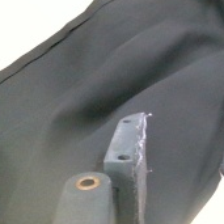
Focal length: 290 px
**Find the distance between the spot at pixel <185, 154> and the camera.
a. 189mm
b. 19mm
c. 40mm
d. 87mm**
a

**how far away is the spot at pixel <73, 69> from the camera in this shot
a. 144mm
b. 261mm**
b

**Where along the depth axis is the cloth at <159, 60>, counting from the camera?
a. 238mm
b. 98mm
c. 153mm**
a

